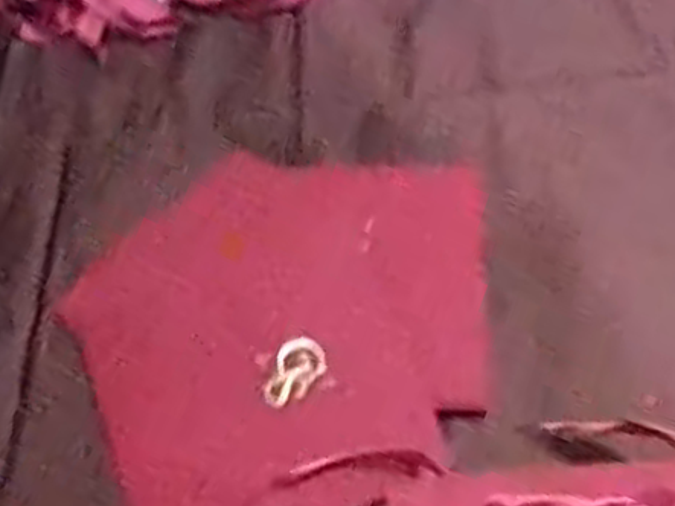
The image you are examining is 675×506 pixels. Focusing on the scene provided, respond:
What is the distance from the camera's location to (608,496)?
0.39 meters

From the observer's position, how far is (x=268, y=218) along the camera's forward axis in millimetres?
563

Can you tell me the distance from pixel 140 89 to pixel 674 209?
1.044 feet

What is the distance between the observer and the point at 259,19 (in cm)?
67.8

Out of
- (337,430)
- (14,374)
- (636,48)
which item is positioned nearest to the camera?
(337,430)

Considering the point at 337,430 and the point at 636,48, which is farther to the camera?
the point at 636,48

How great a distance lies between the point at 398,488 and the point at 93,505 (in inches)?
6.07

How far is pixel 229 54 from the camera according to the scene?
2.205ft

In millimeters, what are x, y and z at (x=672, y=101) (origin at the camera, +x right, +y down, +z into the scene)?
(184, -83, 596)

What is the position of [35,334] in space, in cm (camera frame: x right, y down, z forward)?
(-15.1, 4.1, 55.7)

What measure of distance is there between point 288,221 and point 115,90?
172mm

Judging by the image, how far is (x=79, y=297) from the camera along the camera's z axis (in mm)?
559

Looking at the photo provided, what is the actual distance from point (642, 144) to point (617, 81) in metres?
0.05

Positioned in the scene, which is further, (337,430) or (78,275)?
(78,275)

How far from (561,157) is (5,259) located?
29.7 cm

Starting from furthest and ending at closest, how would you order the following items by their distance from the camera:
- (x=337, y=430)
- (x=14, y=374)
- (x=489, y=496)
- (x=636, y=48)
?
1. (x=636, y=48)
2. (x=14, y=374)
3. (x=337, y=430)
4. (x=489, y=496)

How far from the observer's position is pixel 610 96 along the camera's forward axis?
0.60m

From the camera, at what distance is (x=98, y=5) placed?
2.229ft

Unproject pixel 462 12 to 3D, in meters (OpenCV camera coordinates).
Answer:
(0.075, -0.143, 0.655)

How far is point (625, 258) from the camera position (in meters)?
0.54

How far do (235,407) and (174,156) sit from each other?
0.593 ft

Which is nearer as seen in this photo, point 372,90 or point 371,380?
point 371,380

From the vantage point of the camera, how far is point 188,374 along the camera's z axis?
502mm
